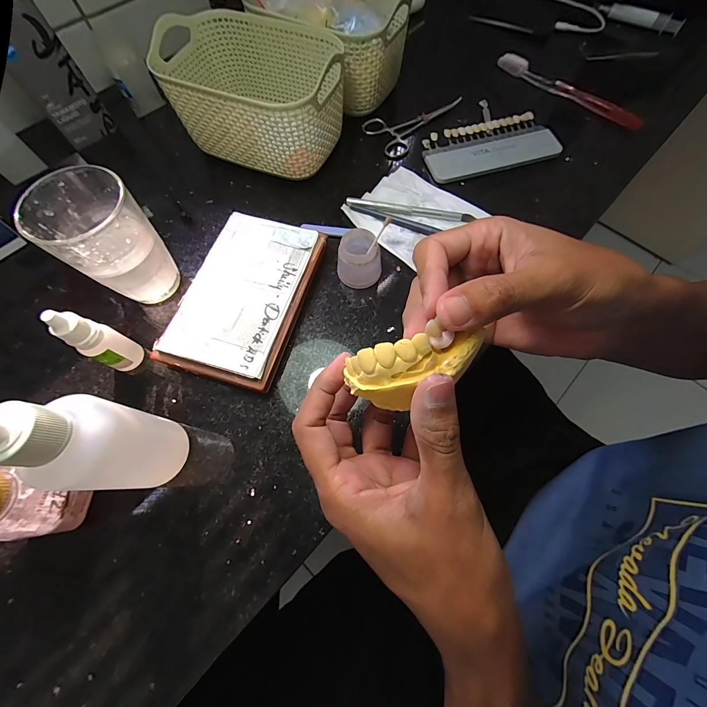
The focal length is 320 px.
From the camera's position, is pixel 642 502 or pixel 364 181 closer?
pixel 642 502

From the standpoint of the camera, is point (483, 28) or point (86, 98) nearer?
point (86, 98)

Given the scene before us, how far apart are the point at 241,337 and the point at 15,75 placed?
345 mm

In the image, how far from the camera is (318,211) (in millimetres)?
326

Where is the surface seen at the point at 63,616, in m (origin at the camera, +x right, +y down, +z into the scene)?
(-0.182, 0.164, 0.213)

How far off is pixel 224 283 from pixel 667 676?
359 millimetres

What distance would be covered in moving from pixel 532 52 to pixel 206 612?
0.760 meters

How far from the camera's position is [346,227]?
1.031 ft

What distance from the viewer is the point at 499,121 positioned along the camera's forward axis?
1.157 ft

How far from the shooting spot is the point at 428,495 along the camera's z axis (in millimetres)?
140

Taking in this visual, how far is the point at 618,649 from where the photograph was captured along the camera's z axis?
192 mm

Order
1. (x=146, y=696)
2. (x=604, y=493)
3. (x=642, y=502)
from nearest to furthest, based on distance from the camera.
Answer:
(x=146, y=696)
(x=642, y=502)
(x=604, y=493)

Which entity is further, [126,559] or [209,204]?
[209,204]

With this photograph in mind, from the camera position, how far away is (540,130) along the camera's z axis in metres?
0.351

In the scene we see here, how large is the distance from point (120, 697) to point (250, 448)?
14.8 cm

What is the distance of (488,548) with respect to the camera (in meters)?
0.133

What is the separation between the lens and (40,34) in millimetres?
294

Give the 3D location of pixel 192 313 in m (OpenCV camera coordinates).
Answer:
(-0.130, -0.034, 0.263)

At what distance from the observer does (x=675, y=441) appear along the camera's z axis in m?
0.263

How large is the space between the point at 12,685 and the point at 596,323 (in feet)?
1.269

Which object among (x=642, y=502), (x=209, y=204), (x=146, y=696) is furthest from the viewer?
(x=209, y=204)

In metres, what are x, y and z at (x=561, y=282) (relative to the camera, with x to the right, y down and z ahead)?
(0.092, -0.032, 0.139)

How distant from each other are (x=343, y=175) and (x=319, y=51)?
0.114 metres
